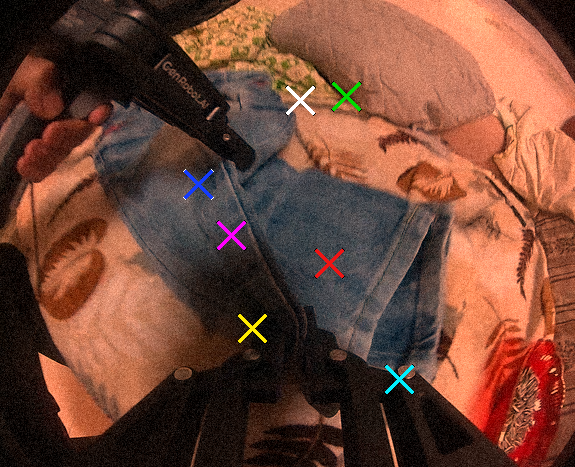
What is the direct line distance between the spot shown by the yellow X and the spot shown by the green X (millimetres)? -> The distance is about 503 millimetres.
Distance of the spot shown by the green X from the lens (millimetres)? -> It's 395 millimetres away.
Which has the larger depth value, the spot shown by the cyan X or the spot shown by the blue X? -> The spot shown by the blue X lies farther out.
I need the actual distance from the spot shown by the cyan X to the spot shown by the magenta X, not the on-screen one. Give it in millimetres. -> Roughly 111 millimetres.
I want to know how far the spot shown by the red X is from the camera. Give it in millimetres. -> Around 146 millimetres.
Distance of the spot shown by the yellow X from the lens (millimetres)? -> Roughly 128 millimetres.
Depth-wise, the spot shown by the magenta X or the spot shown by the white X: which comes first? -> The closer one is the spot shown by the magenta X.
